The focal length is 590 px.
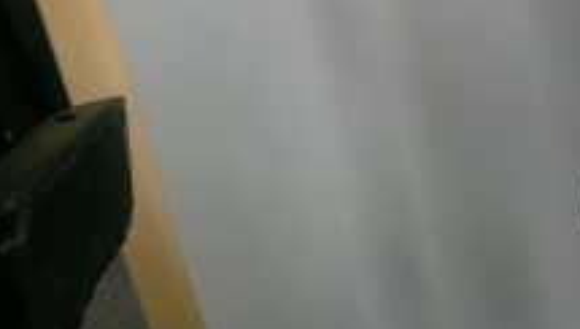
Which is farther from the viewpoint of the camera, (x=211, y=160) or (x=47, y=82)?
(x=47, y=82)

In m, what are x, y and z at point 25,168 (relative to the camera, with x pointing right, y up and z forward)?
(-0.034, 0.000, 0.076)

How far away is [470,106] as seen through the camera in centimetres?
18.5

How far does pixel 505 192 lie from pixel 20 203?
0.16 m

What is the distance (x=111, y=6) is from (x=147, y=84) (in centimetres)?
2.8

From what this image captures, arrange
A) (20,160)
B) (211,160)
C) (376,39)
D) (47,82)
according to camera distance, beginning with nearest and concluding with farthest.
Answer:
(20,160) → (376,39) → (211,160) → (47,82)

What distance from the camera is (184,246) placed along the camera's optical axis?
21.5 centimetres

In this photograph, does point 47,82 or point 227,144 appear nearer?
point 227,144

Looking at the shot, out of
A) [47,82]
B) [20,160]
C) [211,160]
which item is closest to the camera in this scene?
[20,160]

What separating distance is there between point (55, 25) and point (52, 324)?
0.538ft

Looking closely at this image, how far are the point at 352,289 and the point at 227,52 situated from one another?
9.3cm

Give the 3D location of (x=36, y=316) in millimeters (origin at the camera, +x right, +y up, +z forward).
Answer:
(-30, -18, 72)

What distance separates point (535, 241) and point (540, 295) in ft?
0.07

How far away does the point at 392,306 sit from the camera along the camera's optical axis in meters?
0.21

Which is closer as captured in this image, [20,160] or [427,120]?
[20,160]

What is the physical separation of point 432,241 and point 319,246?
3.9 centimetres

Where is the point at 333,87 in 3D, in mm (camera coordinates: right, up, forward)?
(14, 25, 189)

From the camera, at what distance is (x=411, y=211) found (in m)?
0.20

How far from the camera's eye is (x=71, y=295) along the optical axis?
0.263 ft

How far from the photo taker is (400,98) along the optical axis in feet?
0.62

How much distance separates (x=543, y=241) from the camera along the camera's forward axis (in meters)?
0.20

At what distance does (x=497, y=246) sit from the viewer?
0.20 m

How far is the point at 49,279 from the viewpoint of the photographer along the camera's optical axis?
0.245ft
